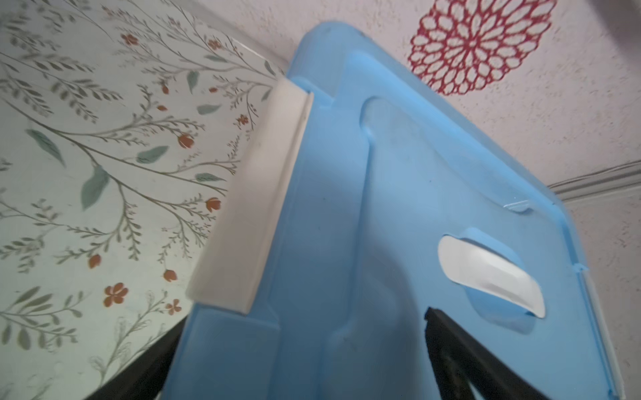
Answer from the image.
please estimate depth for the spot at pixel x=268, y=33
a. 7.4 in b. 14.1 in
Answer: b
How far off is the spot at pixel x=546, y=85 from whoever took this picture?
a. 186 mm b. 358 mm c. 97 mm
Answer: b
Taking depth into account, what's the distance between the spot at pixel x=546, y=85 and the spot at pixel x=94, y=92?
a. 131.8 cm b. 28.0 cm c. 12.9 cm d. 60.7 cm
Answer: d
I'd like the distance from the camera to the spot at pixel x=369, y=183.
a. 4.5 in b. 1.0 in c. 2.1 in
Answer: a
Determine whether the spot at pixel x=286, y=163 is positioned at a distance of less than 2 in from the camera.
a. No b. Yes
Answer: a
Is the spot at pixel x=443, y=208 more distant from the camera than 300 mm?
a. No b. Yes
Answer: a
